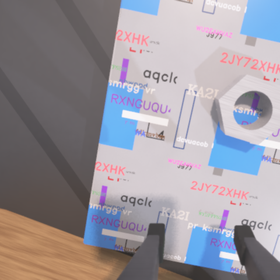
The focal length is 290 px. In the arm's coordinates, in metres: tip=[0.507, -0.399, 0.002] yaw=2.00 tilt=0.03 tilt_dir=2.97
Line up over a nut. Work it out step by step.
Nut: at (267, 115)
Going straight down, the gripper lands at: (193, 194)
Error right in the image ≈ 0.038 m
Error up in the image ≈ 0.051 m
Image right, in the arm's axes = (cos(yaw), sin(yaw)) = (cos(2.00), sin(2.00)) = (-0.416, 0.909)
Image up, in the arm's axes = (-sin(yaw), cos(yaw)) = (-0.909, -0.416)
Move = error right * image right + error up * image up = 0.038 * (-0.416, 0.909) + 0.051 * (-0.909, -0.416) = (-0.062, 0.013) m
Goal = tip + move = (0.507, -0.399) + (-0.062, 0.013) = (0.445, -0.386) m
Distance to move = sqrt((-0.062)^2 + 0.013^2) = 0.063 m
Lined up to begin with (within 0.02 m)? 0.063 >= 0.02, so no
